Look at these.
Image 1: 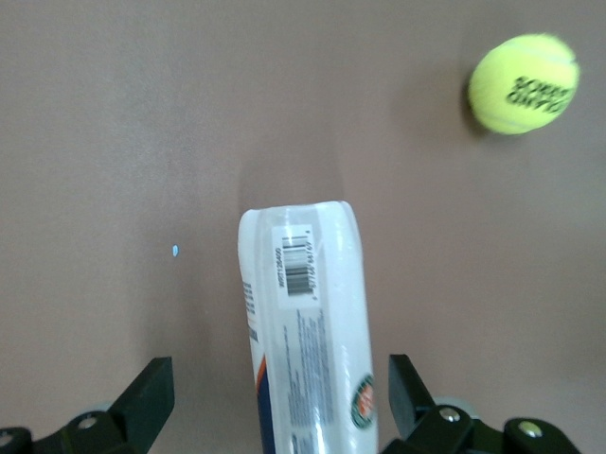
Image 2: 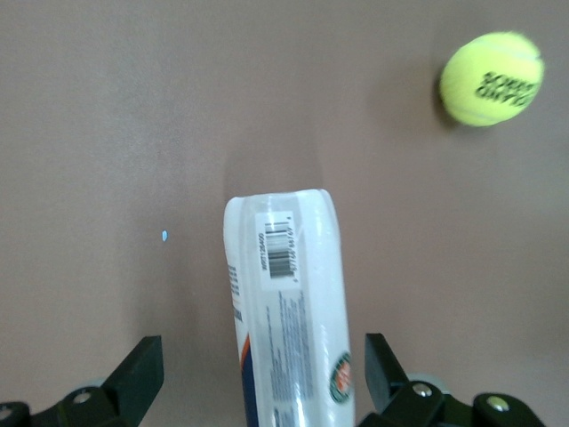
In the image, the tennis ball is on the right.
